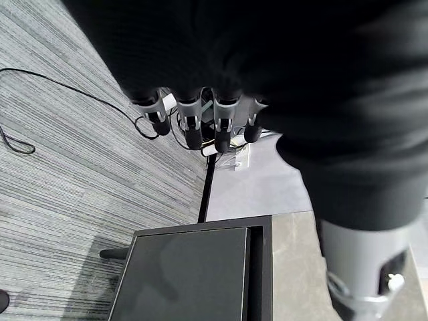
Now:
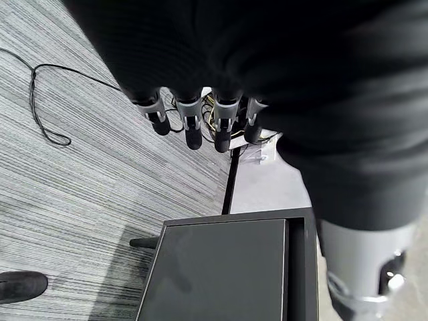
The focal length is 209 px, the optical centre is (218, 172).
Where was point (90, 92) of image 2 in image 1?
[57, 98]
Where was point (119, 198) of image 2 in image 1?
[88, 207]
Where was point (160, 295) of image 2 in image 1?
[128, 308]
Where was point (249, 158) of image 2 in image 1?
[224, 165]
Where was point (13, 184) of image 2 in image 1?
out of view
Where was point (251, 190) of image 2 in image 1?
[226, 196]
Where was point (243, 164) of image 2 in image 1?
[218, 170]
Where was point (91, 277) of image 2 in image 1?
[57, 292]
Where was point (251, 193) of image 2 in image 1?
[226, 199]
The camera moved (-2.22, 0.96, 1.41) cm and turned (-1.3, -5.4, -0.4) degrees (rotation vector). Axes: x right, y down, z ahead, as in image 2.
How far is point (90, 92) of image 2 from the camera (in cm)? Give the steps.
Same point in image 1: (57, 98)
Lens distortion: small
Without the rotation = (57, 98) rotated by (1.3, 5.4, 0.4) degrees = (86, 97)
Parallax in y = 97 - 92 = 5 px, too small to triangulate
Depth by eye ≈ 70.3 cm
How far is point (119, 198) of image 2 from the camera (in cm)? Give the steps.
Same point in image 1: (88, 207)
Lens distortion: small
Without the rotation = (88, 207) rotated by (1.3, 5.4, 0.4) degrees = (114, 200)
Parallax in x = 114 - 119 = -5 px, too small to triangulate
Depth by eye ≈ 71.9 cm
